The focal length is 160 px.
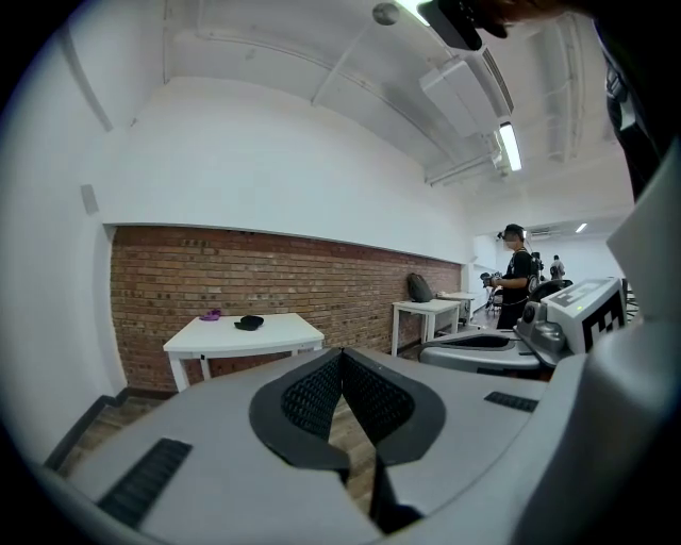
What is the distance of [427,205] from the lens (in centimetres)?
240.3

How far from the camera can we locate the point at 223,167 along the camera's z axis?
0.97 meters

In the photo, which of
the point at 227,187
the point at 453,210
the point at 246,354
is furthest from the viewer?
the point at 453,210

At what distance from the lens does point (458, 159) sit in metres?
2.19

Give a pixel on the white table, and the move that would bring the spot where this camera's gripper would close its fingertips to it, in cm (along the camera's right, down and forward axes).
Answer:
(280, 336), offset (-32.2, 30.7, 69.5)

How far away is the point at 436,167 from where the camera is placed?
2.46 m

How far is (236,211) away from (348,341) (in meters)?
1.60

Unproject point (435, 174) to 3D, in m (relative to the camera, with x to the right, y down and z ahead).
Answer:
(1.820, -1.806, 2.491)

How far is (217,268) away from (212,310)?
325mm

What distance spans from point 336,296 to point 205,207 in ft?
4.48

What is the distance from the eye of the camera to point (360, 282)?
5.793 feet

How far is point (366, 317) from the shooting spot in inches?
70.55

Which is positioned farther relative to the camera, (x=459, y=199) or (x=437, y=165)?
(x=459, y=199)

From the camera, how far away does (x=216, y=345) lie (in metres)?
0.61

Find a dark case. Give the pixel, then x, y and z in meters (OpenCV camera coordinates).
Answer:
(250, 320), at (-0.546, 0.316, 0.904)

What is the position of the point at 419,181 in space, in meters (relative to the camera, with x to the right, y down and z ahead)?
(1.373, -1.504, 2.359)

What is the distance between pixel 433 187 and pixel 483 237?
273.0cm

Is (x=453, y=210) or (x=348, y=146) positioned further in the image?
(x=453, y=210)

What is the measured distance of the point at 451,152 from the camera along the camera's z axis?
6.779ft
